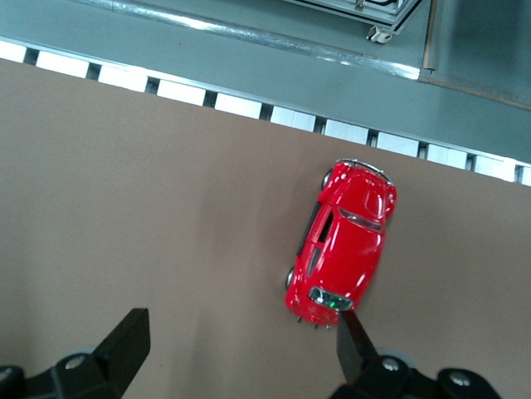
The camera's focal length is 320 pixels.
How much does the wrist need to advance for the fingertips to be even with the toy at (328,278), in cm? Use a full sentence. Ignoring sideways offset, the toy at (328,278) is ahead of the fingertips along the gripper's pointing direction by 2.0 centimeters.
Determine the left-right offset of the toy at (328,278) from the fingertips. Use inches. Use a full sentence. Compared with the fingertips, the toy at (328,278) sits off to the side by 1.8 inches to the right.
